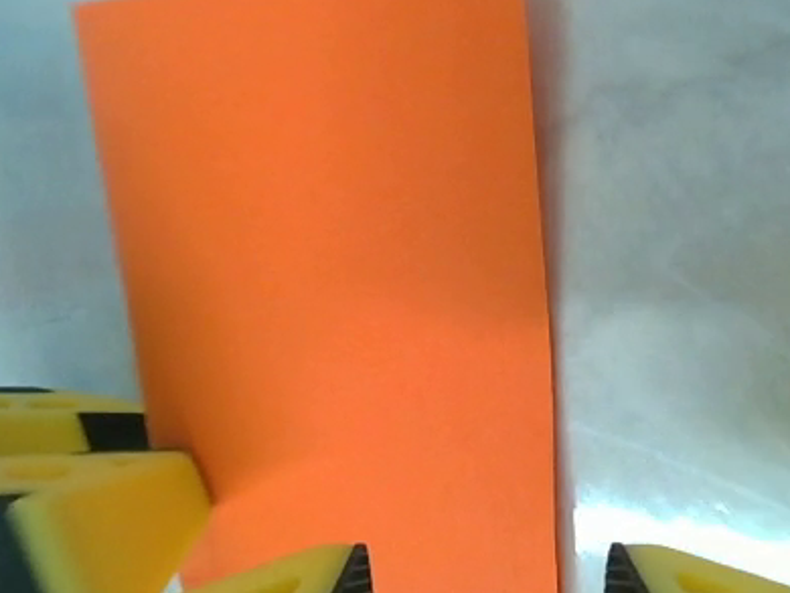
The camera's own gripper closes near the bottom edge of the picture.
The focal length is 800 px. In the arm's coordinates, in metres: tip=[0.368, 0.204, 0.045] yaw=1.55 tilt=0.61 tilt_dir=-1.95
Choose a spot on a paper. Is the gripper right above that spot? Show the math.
Paper: at (335, 241)
Where the gripper would land: (611, 465)
Offset right in the picture ≈ -0.048 m
Offset up in the picture ≈ 0.031 m
Picture right, in the arm's axes = (cos(yaw), sin(yaw)) = (cos(1.55), sin(1.55)) = (0.021, 1.000)
Picture up, in the arm's axes = (-sin(yaw), cos(yaw)) = (-1.000, 0.021)
Move = offset right × picture right + offset up × picture up = -0.048 × (0.021, 1.000) + 0.031 × (-1.000, 0.021) = (-0.032, -0.047) m
New position = tip + move = (0.368, 0.204) + (-0.032, -0.047) = (0.336, 0.157) m
Distance to move = √((-0.032)² + (-0.047)²) = 0.057 m
Lined up (within 0.02 m)? 0.057 ≥ 0.02, so no
